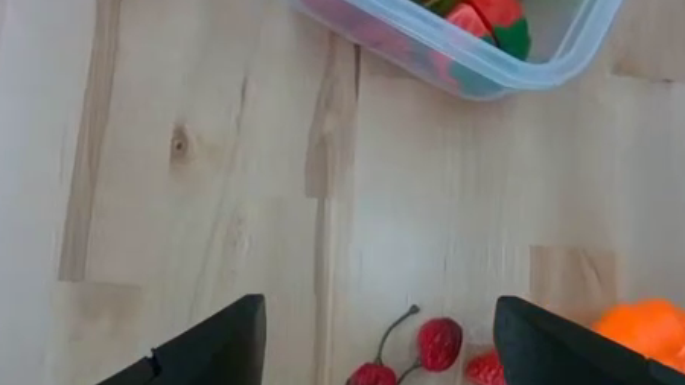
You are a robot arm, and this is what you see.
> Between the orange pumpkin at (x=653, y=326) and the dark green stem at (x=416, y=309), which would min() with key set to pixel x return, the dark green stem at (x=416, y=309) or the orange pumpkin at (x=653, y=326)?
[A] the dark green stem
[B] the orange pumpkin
[A]
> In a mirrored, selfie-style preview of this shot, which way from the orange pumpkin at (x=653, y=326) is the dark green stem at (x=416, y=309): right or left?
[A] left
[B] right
[B]
